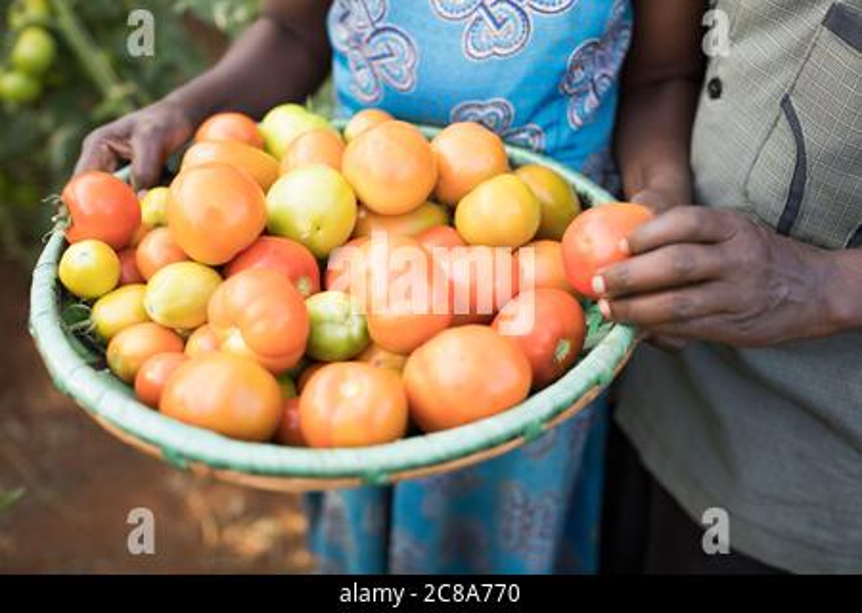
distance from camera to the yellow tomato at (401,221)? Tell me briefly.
96cm.
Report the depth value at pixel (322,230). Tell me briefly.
About 93cm from the camera.
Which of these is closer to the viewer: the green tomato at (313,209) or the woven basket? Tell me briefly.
Closer: the woven basket
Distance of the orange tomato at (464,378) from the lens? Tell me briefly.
About 83cm from the camera.
